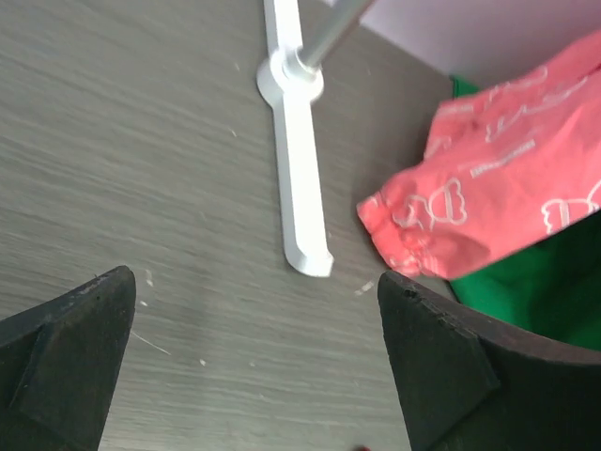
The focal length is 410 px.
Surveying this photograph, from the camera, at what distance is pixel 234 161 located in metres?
0.332

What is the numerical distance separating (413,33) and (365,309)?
1.163ft

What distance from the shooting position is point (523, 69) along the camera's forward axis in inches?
21.95

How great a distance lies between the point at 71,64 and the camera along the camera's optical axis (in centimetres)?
28.4

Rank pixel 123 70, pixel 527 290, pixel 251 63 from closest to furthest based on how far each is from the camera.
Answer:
pixel 123 70, pixel 251 63, pixel 527 290

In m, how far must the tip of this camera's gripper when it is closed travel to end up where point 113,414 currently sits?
0.153

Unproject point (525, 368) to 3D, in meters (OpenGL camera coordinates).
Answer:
(0.037, -0.023, -0.070)

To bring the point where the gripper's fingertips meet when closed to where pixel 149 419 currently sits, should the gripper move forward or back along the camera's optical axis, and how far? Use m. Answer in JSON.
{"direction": "forward", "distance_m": 0.089}

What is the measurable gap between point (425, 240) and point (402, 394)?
22.9 centimetres

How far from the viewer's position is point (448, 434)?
0.096 m

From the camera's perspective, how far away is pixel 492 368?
0.078m

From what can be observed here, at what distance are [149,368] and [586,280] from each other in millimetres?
463

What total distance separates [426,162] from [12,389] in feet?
1.032

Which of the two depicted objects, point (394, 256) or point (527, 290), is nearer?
point (394, 256)

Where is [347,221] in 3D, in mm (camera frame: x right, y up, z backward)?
(42, 4, -376)

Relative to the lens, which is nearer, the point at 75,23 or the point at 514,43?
the point at 75,23

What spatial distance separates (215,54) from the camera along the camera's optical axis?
36.0 centimetres

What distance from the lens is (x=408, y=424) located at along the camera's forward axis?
121mm

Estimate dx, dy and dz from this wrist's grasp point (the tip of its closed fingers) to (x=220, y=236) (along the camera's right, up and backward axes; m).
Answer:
(-0.044, 0.011, -0.154)

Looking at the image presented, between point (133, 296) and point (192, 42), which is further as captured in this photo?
point (192, 42)

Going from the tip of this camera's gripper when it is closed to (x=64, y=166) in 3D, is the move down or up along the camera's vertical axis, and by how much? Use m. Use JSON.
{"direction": "up", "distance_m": 0.058}

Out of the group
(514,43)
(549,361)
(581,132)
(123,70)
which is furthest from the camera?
(514,43)

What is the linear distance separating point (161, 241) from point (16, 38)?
17.8 centimetres

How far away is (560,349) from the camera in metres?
0.080

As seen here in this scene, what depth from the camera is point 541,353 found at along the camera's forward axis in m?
0.074

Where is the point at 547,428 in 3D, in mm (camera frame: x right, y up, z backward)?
(38, -31, -65)

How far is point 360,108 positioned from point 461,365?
38.3 centimetres
